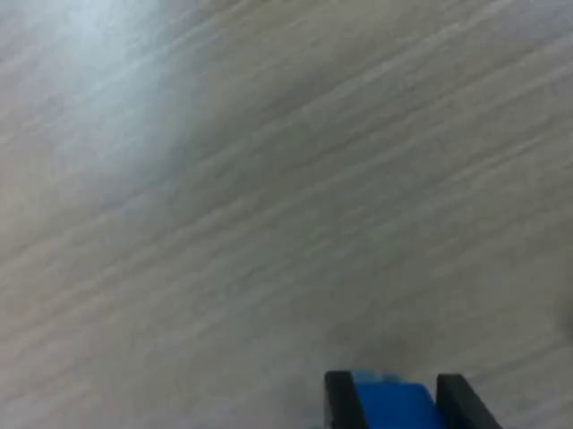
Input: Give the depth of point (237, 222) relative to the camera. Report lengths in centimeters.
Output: approximately 17.8 cm
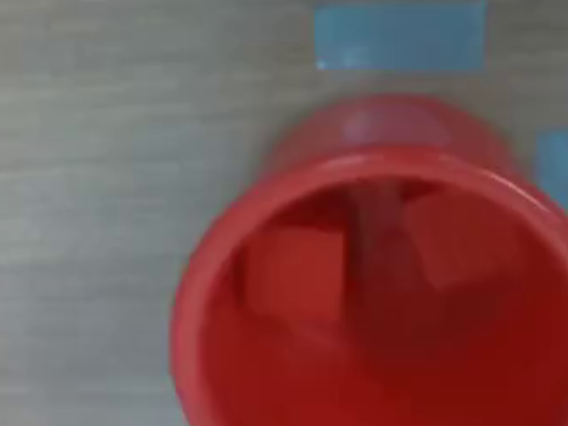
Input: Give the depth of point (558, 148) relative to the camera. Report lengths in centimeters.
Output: approximately 28.2 cm
